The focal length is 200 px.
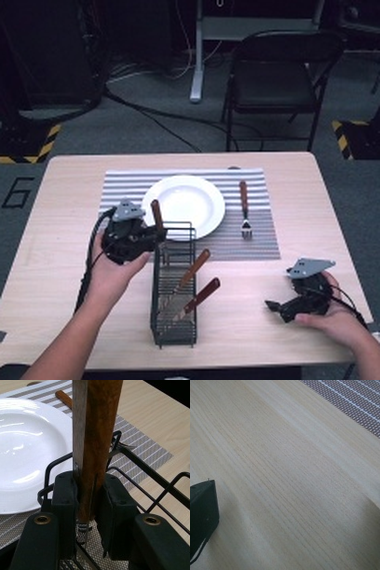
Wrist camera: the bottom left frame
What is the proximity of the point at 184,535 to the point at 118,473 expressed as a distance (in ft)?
0.397

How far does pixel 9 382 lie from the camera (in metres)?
0.407

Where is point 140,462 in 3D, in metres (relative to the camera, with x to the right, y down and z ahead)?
(0.033, -0.009, 0.155)

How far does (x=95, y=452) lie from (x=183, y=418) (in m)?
0.424

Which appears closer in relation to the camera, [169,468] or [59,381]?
[169,468]

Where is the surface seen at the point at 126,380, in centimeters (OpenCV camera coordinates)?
(7.3, -22.9, 50.6)

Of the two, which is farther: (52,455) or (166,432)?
(166,432)

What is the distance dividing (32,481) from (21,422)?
11.2 cm

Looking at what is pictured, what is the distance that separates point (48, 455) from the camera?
0.297 m

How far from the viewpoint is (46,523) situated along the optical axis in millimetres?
68

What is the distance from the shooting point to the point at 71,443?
0.292 metres

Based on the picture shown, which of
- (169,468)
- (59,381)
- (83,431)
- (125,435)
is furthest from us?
(59,381)

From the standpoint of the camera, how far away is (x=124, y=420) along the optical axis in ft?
1.321

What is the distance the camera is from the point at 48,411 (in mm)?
320

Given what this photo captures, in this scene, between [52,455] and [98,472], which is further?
[52,455]

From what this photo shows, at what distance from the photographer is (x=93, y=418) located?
7.0 centimetres

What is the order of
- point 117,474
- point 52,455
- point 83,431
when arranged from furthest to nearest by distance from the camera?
point 117,474
point 52,455
point 83,431

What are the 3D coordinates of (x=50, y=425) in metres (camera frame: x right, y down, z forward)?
(-0.070, -0.076, 0.311)

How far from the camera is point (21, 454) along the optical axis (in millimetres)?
288

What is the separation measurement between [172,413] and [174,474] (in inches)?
6.72

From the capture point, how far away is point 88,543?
239 millimetres

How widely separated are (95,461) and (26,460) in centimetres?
22.3

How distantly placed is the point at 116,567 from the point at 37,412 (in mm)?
250
